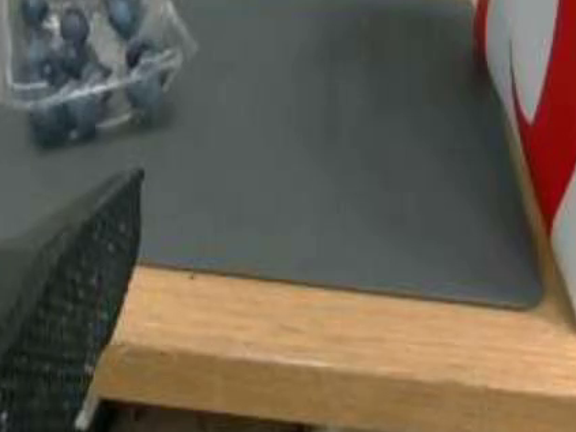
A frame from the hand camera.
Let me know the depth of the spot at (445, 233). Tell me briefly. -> The distance from the camera to the spot at (445, 233) is 11.7 inches.
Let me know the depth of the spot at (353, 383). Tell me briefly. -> The distance from the camera to the spot at (353, 383) is 9.1 inches.
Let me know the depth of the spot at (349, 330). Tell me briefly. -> The distance from the camera to the spot at (349, 330) is 9.8 inches.
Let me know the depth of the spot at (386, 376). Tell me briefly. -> The distance from the camera to the spot at (386, 376) is 9.0 inches.
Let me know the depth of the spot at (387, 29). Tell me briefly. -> The distance from the camera to the spot at (387, 29) is 20.8 inches.
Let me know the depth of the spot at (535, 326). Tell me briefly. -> The distance from the camera to the spot at (535, 326) is 9.7 inches.
